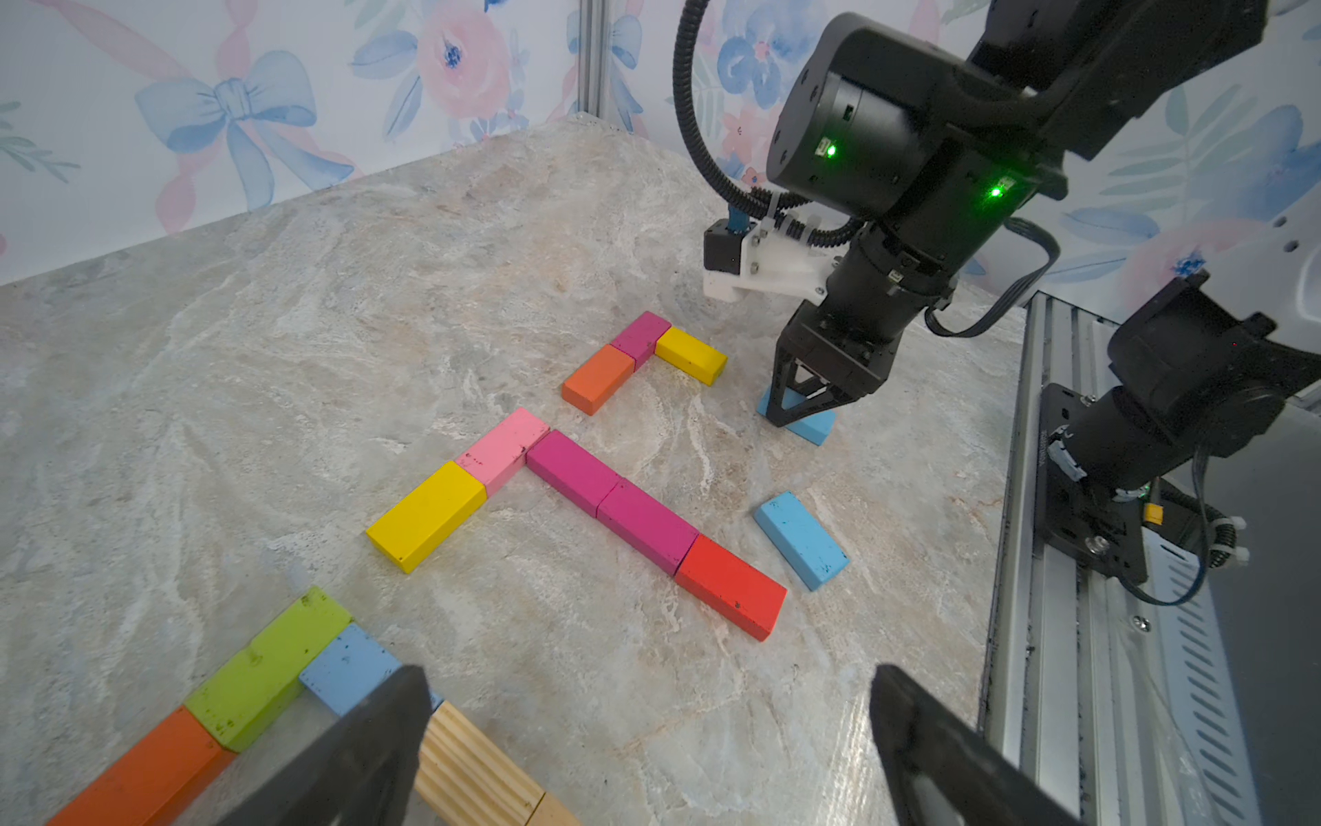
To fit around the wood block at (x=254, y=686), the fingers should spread 3 cm.
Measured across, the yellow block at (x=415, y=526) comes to 3 cm.
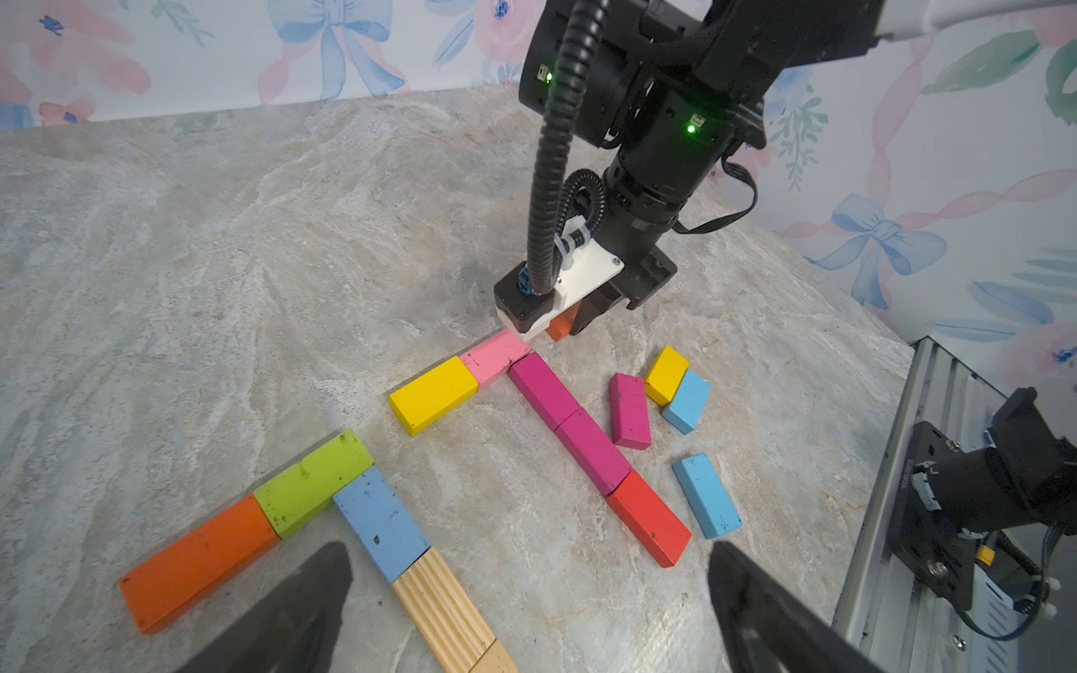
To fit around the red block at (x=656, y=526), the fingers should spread 3 cm.
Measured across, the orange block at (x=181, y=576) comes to 3 cm.
